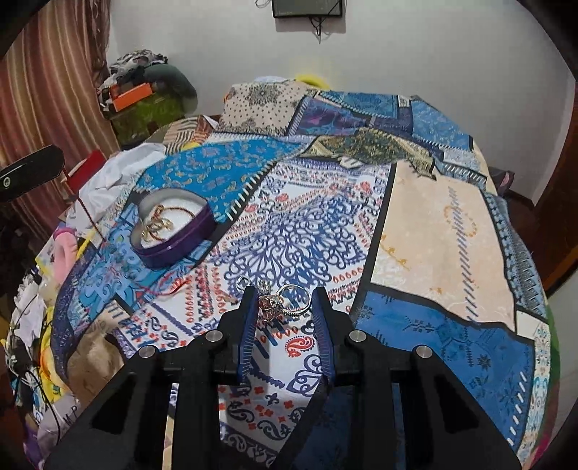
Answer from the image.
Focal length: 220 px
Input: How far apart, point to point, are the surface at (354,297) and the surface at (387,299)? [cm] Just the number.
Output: 2.3
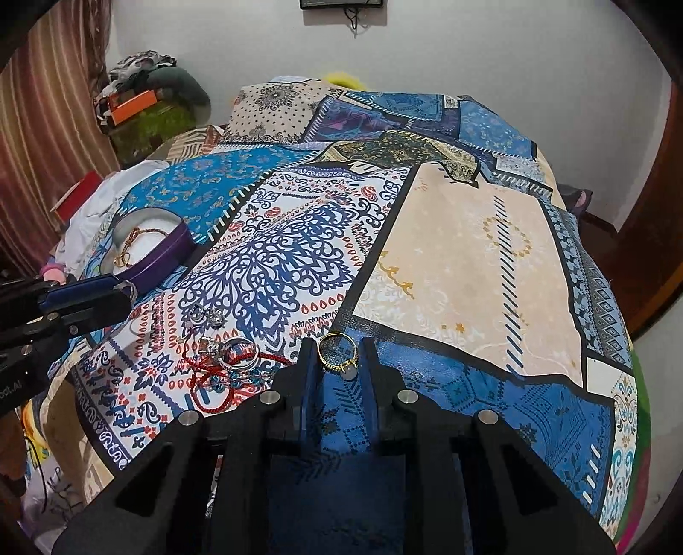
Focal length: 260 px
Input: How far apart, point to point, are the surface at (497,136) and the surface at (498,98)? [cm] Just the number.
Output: 88.3
